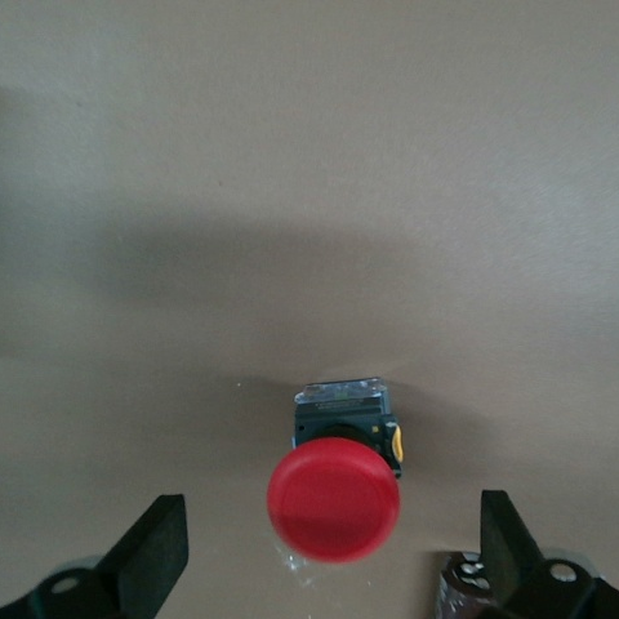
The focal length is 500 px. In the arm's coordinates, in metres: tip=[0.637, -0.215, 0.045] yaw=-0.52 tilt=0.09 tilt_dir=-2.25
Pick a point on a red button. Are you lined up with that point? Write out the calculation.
Red button: pixel (333, 499)
Spot straight below the gripper: (336, 504)
Error right in the picture ≈ 0.000 m
Error up in the picture ≈ 0.015 m
Picture right, in the arm's axes = (cos(yaw), sin(yaw)) = (cos(-0.52), sin(-0.52)) = (0.868, -0.497)
Picture up, in the arm's axes = (-sin(yaw), cos(yaw)) = (0.497, 0.868)
Move = error right × picture right + error up × picture up = 0.000 × (0.868, -0.497) + 0.015 × (0.497, 0.868) = (0.007, 0.013) m
New position = tip + move = (0.637, -0.215) + (0.007, 0.013) = (0.644, -0.202) m
Distance to move = √(0.007² + 0.013²) = 0.015 m
Lined up (within 0.02 m)? 0.015 < 0.02, so yes
